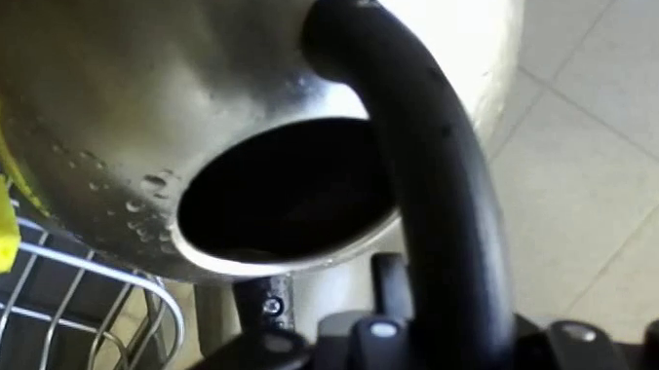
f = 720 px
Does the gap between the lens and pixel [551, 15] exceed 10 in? yes
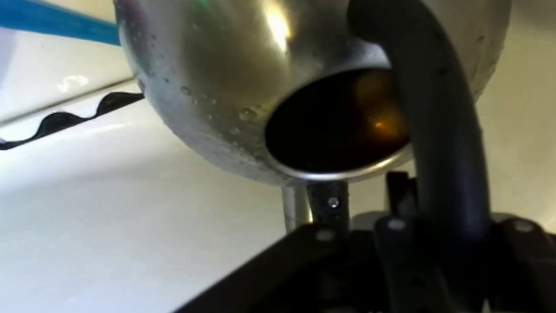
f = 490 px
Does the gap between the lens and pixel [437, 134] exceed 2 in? yes
